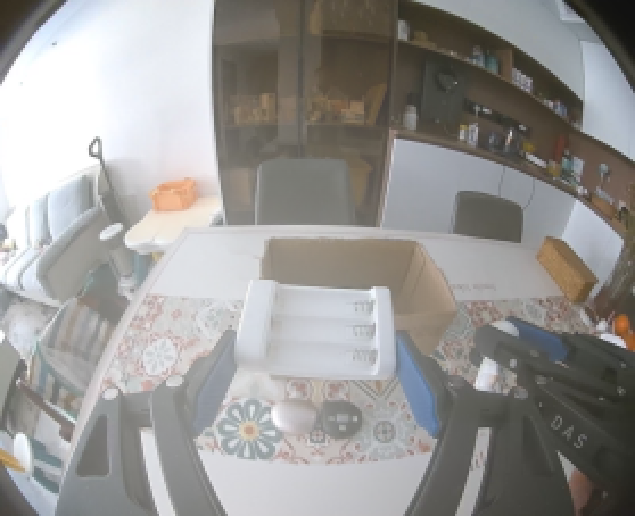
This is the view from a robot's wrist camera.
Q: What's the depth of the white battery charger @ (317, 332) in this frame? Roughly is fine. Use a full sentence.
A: Looking through the camera, the white battery charger @ (317, 332) is about 11 cm away.
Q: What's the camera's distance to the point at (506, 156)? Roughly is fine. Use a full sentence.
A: Measured from the camera, the point at (506, 156) is 98 cm away.
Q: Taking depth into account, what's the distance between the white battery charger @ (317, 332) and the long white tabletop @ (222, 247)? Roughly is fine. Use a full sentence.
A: The long white tabletop @ (222, 247) lies at a distance from the white battery charger @ (317, 332) of about 55 cm.
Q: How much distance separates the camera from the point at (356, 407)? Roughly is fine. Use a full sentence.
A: In this image, the depth of the point at (356, 407) is roughly 28 cm.
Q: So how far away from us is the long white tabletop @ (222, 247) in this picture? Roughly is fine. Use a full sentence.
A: The long white tabletop @ (222, 247) has a depth from the camera of 60 cm.
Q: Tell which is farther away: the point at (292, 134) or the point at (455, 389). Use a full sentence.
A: Of the point at (292, 134) and the point at (455, 389), the more remote from the camera is the point at (292, 134).
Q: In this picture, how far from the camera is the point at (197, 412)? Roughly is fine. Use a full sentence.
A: The distance between the lens and the point at (197, 412) is 6 cm.
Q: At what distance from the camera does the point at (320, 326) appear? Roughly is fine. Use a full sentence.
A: The point at (320, 326) lies at roughly 11 cm from the camera.
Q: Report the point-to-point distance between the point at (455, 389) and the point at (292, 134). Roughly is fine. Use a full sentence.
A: Measured point to point, the point at (455, 389) and the point at (292, 134) are 121 cm apart.
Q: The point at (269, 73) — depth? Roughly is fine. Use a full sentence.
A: The point at (269, 73) appears at a camera distance of 84 cm.
